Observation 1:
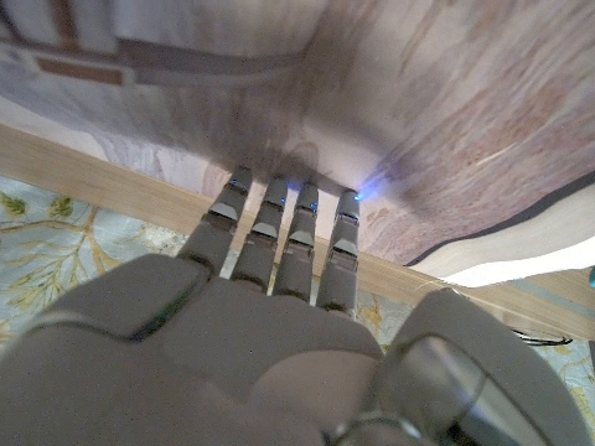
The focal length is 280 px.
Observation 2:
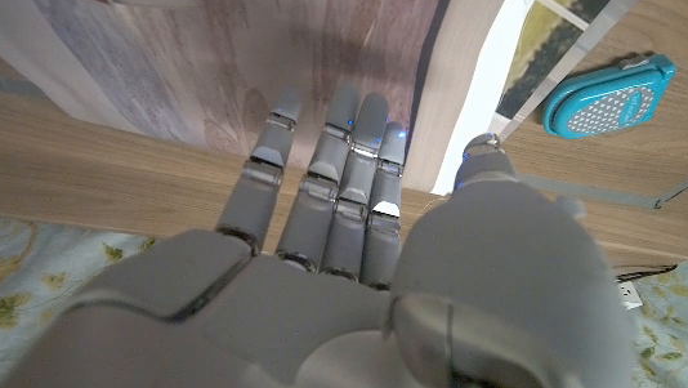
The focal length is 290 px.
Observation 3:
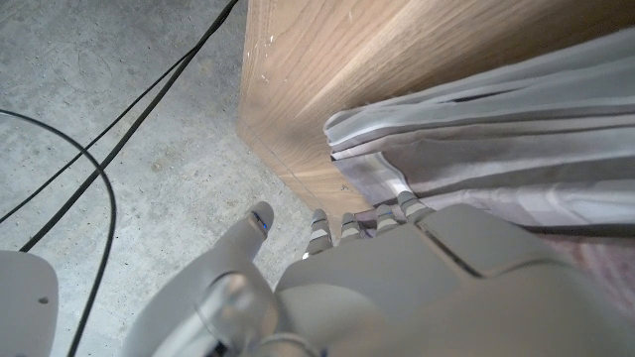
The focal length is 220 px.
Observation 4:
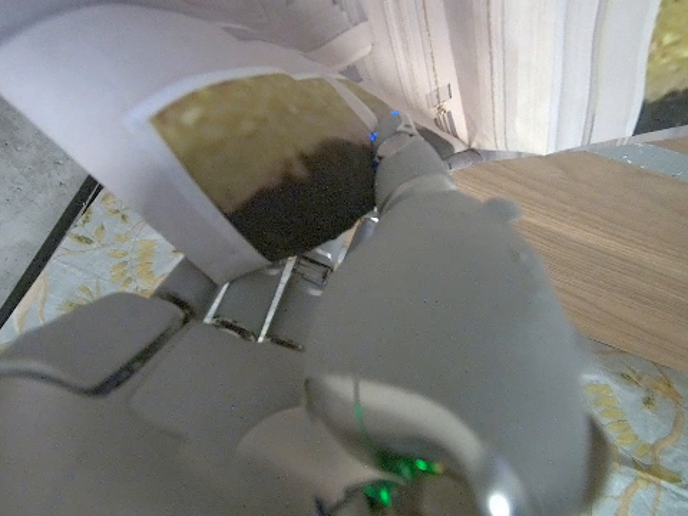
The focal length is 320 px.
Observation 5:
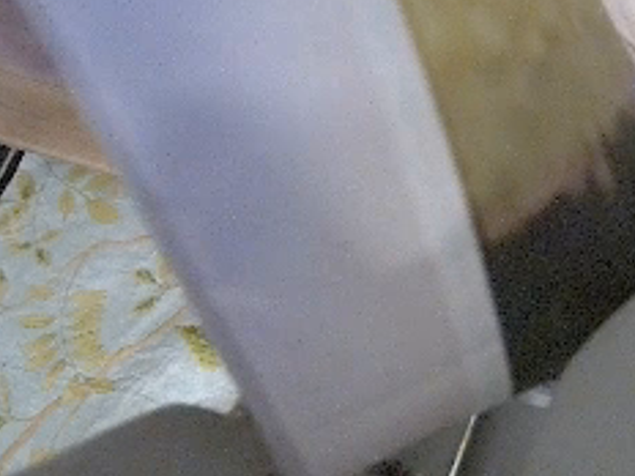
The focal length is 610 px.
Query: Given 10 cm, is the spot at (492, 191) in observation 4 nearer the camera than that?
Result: No
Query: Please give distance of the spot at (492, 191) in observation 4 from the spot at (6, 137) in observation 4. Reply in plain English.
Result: About 73.0 cm apart.
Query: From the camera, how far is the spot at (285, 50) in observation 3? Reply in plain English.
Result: Depth: 23.6 cm.
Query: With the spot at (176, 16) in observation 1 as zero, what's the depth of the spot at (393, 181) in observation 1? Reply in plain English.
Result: Roughly 4.7 cm farther from the camera.
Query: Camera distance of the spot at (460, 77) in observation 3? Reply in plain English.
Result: It's roughly 13.5 cm from the lens.
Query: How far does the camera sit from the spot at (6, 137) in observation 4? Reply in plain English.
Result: That's 47.5 cm.
